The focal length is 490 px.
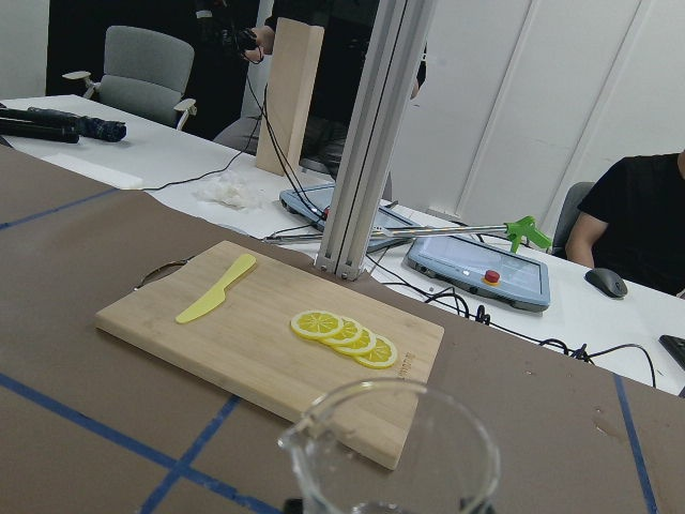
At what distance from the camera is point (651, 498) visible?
0.476m

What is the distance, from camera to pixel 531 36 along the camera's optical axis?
86.74 inches

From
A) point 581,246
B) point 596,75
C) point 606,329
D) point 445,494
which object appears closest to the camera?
point 445,494

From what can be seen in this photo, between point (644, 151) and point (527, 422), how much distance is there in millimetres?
2161

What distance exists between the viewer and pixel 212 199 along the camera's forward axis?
3.649 feet

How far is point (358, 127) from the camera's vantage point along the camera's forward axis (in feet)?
2.051

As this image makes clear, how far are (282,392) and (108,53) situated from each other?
257.9 cm

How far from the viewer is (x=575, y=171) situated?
7.720ft

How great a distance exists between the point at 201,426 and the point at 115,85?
2.530m

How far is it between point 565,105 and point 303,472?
94.18 inches

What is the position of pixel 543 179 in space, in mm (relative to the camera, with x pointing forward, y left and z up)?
(2411, -971, 370)

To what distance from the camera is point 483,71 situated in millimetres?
2311

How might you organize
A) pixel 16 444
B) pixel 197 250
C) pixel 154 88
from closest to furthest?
1. pixel 16 444
2. pixel 197 250
3. pixel 154 88

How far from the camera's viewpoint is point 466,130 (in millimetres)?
2431

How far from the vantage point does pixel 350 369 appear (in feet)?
1.688

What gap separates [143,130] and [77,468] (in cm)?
127.3

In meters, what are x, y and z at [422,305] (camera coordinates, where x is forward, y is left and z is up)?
(0.702, -0.111, -0.072)

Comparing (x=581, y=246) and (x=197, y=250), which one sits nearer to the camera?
(x=197, y=250)

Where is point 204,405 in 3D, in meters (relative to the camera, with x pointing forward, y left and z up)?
(0.451, 0.127, -0.137)

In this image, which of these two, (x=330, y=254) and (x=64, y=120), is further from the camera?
(x=64, y=120)

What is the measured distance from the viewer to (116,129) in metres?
1.291

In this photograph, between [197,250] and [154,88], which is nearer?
[197,250]

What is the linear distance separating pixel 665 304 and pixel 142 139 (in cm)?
141.5
